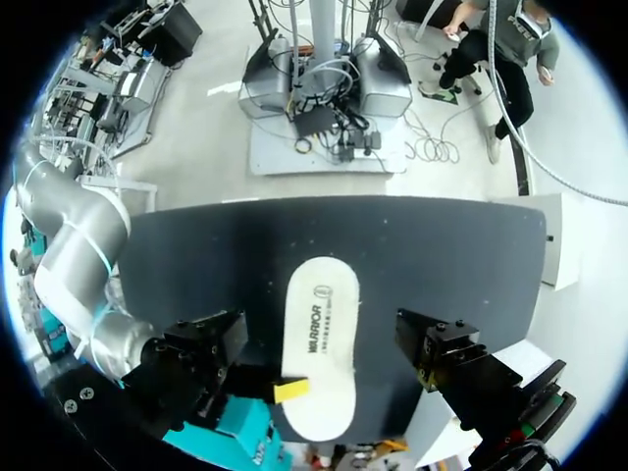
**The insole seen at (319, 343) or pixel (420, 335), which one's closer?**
pixel (420, 335)

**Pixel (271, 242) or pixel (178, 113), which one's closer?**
pixel (271, 242)

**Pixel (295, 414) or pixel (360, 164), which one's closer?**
pixel (295, 414)

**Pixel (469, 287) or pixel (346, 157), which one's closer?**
pixel (469, 287)

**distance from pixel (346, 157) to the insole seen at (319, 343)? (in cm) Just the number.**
87.9

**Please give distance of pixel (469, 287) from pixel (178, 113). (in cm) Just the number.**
183.4

